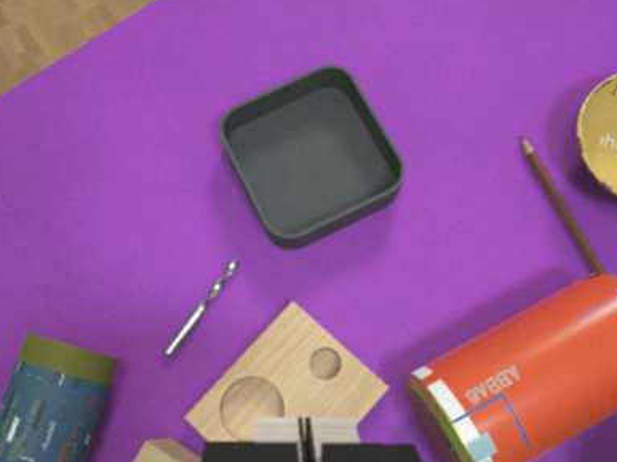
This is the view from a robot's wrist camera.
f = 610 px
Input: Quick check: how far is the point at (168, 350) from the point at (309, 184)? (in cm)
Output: 13.5 cm.
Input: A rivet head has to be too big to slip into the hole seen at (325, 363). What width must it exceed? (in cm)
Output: 1.9 cm.
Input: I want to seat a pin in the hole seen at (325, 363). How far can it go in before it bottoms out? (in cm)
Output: 1.0 cm.
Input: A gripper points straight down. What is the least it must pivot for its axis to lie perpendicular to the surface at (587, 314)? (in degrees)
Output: 32 degrees.
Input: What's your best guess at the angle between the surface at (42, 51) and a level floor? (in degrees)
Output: 0 degrees.
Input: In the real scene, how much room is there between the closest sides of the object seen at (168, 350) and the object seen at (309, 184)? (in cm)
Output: 2.4 cm.
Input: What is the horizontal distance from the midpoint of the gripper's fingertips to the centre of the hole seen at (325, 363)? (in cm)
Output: 4.0 cm.
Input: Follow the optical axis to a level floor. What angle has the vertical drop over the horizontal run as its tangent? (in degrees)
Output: 73 degrees.
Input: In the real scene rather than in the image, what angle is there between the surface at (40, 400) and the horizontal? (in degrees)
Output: 7 degrees.
